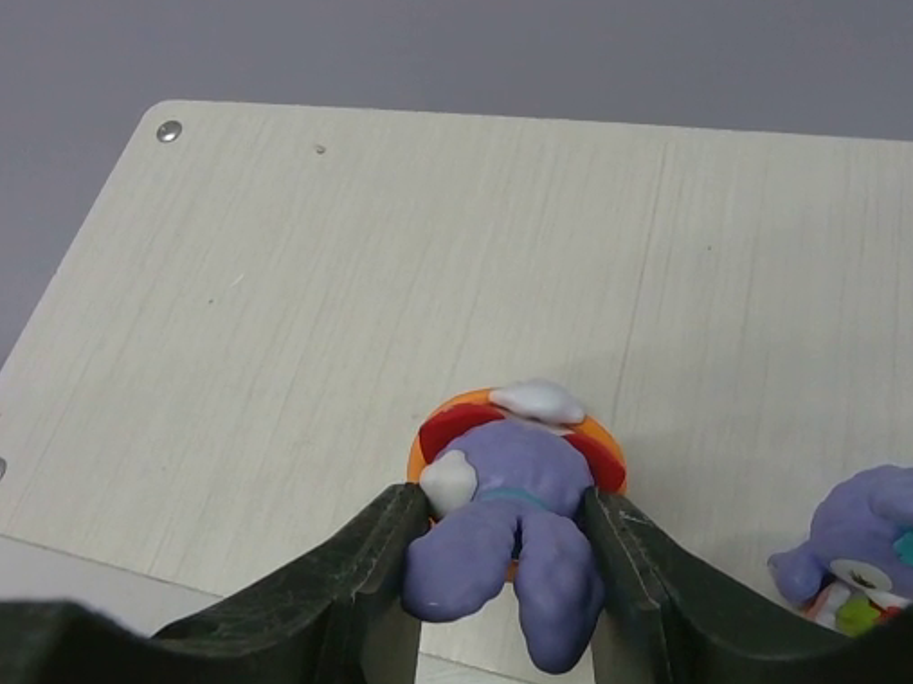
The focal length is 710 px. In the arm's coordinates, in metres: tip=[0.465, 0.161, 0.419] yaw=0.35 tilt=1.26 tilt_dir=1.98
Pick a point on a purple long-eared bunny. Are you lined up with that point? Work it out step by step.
Purple long-eared bunny: pixel (508, 481)
Where the gripper would land, going straight down: (493, 459)
Offset right in the picture: about 0.006 m
Offset up in the picture: about -0.009 m
Picture right, in the arm's axes = (cos(yaw), sin(yaw)) = (cos(0.35), sin(0.35)) = (0.939, 0.343)
Picture up, in the arm's axes = (-sin(yaw), cos(yaw)) = (-0.343, 0.939)
Move = offset right * picture right + offset up * picture up = 0.006 * (0.939, 0.343) + (-0.009) * (-0.343, 0.939) = (0.009, -0.006) m
Goal = tip + move = (0.465, 0.161) + (0.009, -0.006) = (0.474, 0.155) m
Distance to move = sqrt(0.009^2 + (-0.006)^2) = 0.011 m
Lined up (within 0.02 m)? 0.011 < 0.02, so yes
